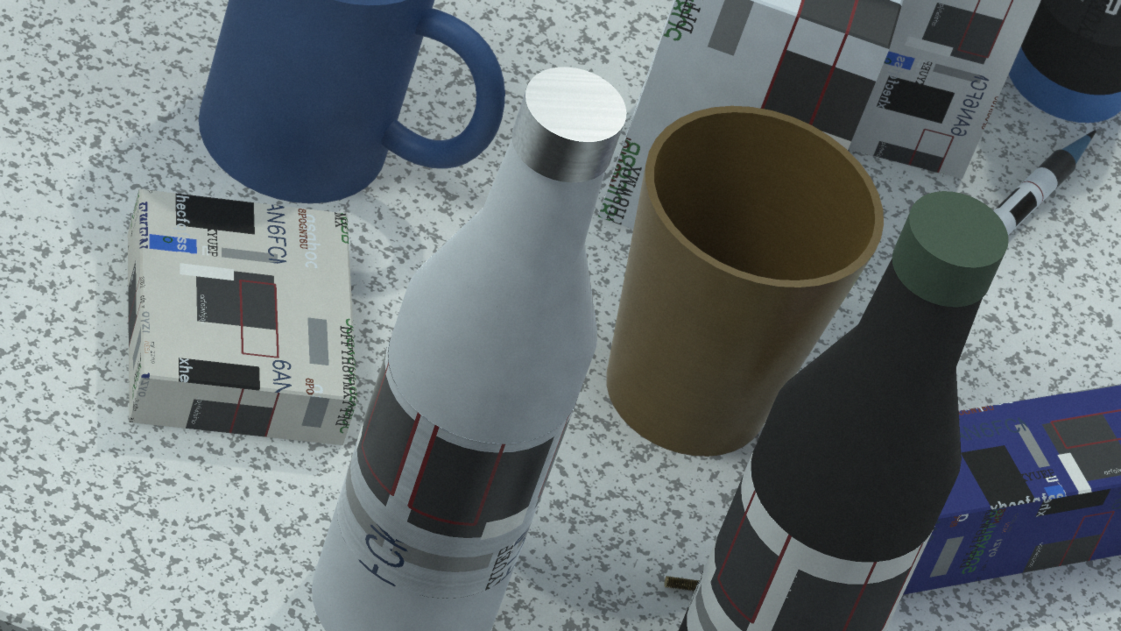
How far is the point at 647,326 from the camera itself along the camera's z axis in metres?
1.547

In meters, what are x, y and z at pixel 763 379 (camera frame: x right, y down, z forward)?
(0.067, 0.021, 1.551)

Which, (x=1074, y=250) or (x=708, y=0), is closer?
(x=708, y=0)

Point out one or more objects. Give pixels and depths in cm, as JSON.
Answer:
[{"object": "cup", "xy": [713, 315], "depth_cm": 152.2}, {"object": "box", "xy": [240, 318], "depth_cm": 154.2}]

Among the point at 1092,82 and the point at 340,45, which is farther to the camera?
the point at 1092,82

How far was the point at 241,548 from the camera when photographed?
4.945 feet

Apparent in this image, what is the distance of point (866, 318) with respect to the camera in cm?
137.5

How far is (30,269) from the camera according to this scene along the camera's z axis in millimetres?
1567

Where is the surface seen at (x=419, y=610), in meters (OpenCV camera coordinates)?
(-0.044, 0.092, 1.465)

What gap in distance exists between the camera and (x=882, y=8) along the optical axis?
1.577 m

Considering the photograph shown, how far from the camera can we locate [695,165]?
156.4 centimetres

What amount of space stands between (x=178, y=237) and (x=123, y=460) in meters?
0.085

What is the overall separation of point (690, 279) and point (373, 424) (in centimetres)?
13.6

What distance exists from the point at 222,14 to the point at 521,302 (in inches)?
13.06

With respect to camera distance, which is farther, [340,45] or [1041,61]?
[1041,61]

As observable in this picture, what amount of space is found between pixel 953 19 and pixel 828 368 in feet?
0.967

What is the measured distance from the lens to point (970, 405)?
5.353ft

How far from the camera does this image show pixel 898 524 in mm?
1401
